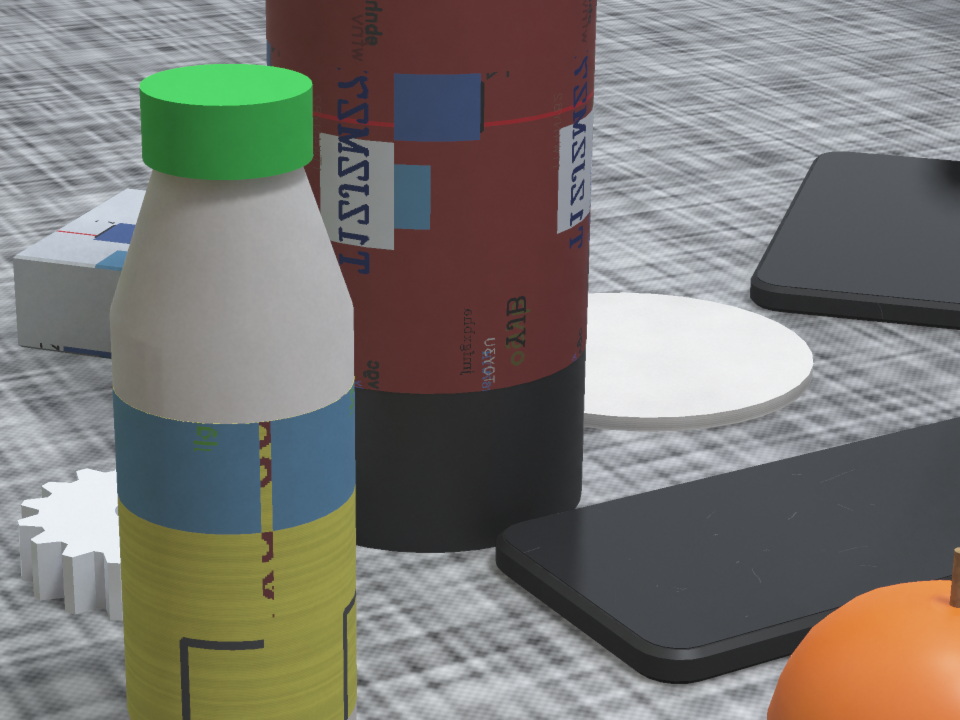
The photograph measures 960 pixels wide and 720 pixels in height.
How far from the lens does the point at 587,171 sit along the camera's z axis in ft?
1.790

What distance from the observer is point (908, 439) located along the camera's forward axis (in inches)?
23.48

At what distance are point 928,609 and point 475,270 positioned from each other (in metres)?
0.162

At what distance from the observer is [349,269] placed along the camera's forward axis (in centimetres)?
52.9

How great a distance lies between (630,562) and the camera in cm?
52.7

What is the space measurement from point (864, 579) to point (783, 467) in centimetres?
6.3

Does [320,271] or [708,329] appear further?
[708,329]

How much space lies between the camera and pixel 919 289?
0.707 m

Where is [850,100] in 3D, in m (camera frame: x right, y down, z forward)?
(0.150, -0.105, 0.953)

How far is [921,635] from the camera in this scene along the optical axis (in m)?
0.393

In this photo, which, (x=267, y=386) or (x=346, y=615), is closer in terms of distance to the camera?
(x=267, y=386)

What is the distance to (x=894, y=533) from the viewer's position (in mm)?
543

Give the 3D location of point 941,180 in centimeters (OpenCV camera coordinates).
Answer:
(16.0, -6.2, 81.6)

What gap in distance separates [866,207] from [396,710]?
0.360m

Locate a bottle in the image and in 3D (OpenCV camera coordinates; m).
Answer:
[234, 412], at (-0.043, 0.009, 0.408)

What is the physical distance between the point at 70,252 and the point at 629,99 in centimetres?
34.1

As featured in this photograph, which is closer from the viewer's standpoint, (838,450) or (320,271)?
(320,271)

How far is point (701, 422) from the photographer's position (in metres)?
0.622
